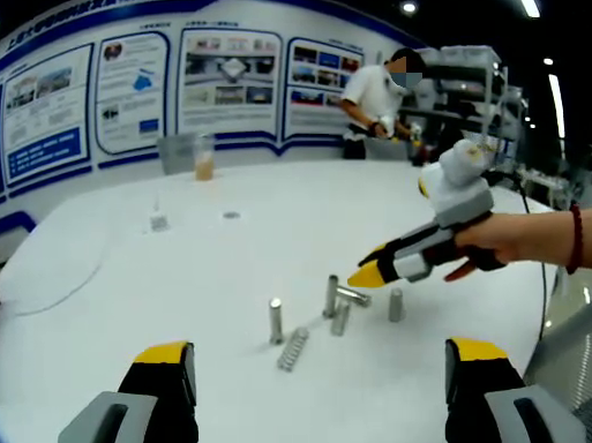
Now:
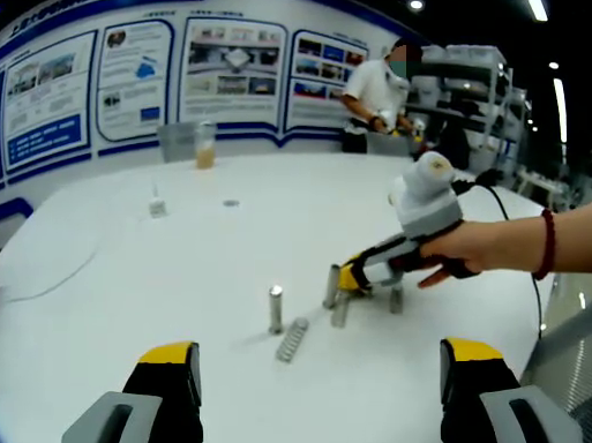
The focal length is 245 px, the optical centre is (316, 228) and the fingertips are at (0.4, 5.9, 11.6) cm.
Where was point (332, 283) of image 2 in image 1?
[331, 293]
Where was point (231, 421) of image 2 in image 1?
[233, 428]
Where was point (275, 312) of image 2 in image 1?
[275, 322]
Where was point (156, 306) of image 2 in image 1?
[158, 317]
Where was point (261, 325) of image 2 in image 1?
[262, 336]
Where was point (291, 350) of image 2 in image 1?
[292, 360]
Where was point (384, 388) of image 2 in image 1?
[385, 394]
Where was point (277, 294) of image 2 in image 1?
[277, 306]
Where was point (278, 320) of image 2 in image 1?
[279, 330]
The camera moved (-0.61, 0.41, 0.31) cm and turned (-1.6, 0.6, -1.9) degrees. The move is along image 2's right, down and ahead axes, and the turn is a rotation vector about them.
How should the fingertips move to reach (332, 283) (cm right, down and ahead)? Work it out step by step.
In image 1: (331, 293)
Lens distortion: small
With the camera's turn undone = (331, 293) rotated by (1.6, -0.6, 1.9) degrees = (326, 286)
Shift in x = 326 - 332 = -6 px, too small to triangulate
Depth ~ 26.4 cm
Right of the camera = (x - centre x) * depth / focal length = (332 - 316) * 26.4 / 245 = 1.7 cm
Down from the camera = (y - centre y) * depth / focal length = (283 - 228) * 26.4 / 245 = 5.9 cm
From the fingertips = (right, down, depth) - fingertips = (1.7, 5.9, 26.4) - (0.4, 5.9, 11.6) = (1.3, 0.0, 14.8) cm
Is that point where the fingertips would close? no
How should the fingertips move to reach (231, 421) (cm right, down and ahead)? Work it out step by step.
In image 1: (233, 428)
Lens distortion: too large to triangulate
Depth ~ 14.4 cm
Right of the camera ~ -6.9 cm
Down from the camera ~ 15.7 cm
From the fingertips = (right, down, depth) - fingertips = (-6.9, 15.7, 14.4) - (0.4, 5.9, 11.6) = (-7.3, 9.8, 2.8) cm
Is that point where the fingertips would close? no
